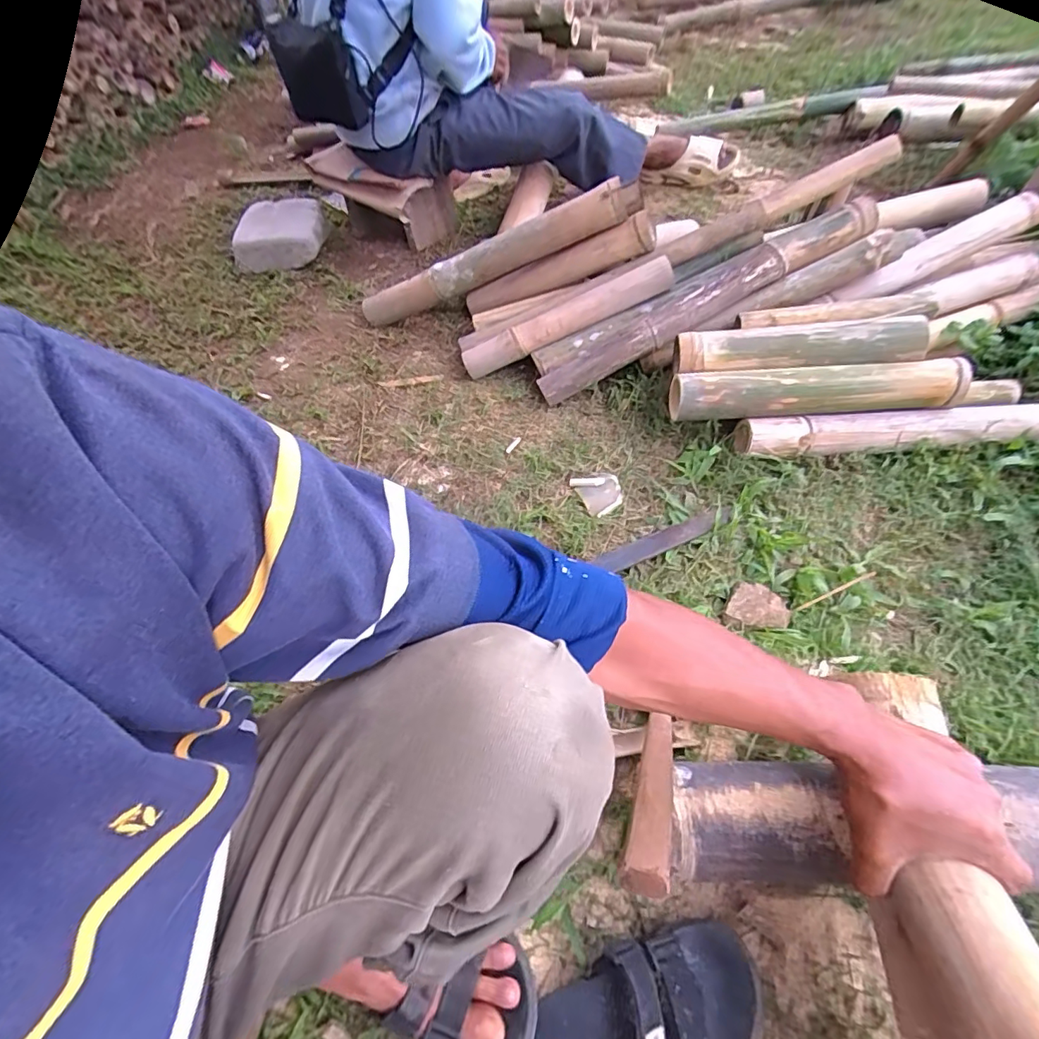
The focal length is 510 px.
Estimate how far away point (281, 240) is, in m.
1.289
